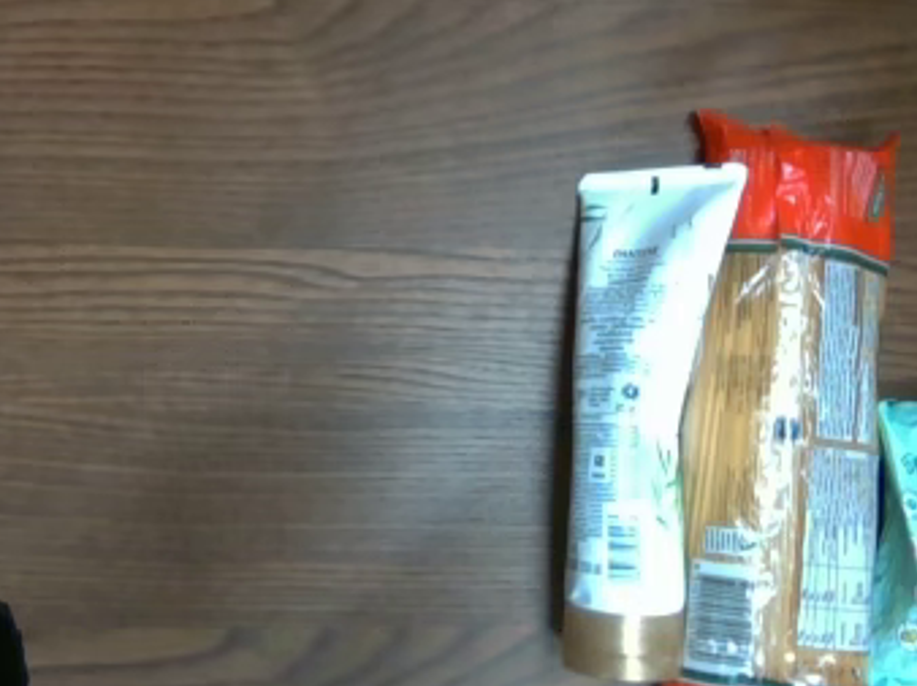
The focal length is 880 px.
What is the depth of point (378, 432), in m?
0.384
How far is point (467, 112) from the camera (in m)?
0.404
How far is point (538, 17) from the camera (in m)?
0.413
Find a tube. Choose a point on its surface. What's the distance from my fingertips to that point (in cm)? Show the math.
Where the fingertips would meet: pixel (464, 650), depth ~ 9.5 cm
Tube: pixel (657, 212), depth ~ 37.3 cm
Ahead = object depth - fingertip depth = 37.3 - 9.5 = 27.8 cm
Right of the fingertips ~ 7.9 cm
Down from the fingertips ~ -8.7 cm
Total distance = sqrt(ahead**2 + right**2 + down**2) = sqrt(27.8**2 + 7.9**2 + (-8.7)**2) = 30.2 cm
